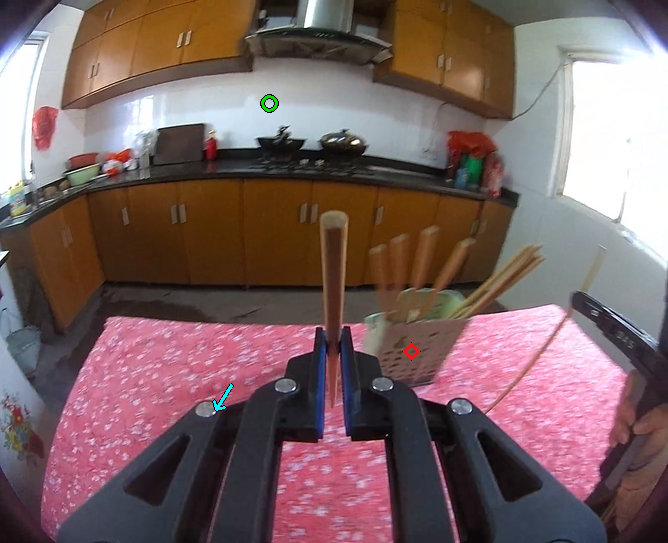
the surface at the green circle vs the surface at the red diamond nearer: The surface at the red diamond
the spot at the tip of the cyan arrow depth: 0.2 feet
